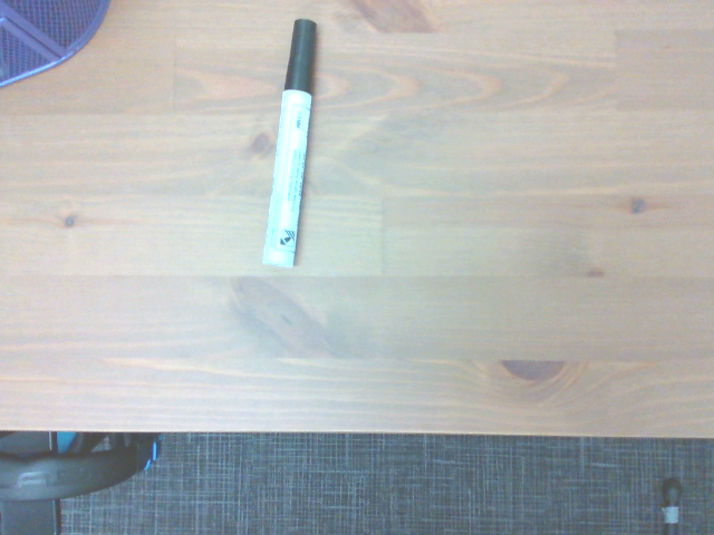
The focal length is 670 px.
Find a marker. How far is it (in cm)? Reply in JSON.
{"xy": [281, 234], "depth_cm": 36.1}
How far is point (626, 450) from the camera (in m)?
1.169
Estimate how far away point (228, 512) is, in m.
1.183
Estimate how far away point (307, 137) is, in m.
0.371
